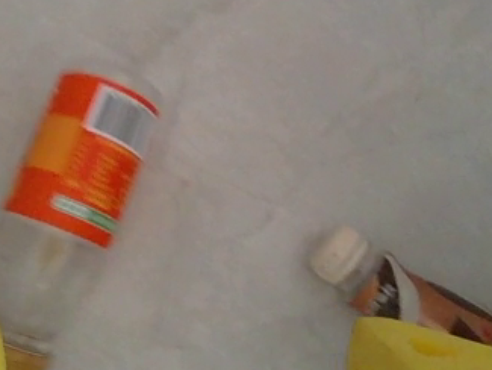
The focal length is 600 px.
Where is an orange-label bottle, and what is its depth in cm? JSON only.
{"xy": [84, 156], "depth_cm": 28.1}
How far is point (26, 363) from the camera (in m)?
0.264
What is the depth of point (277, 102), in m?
0.378
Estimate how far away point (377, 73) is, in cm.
40.0
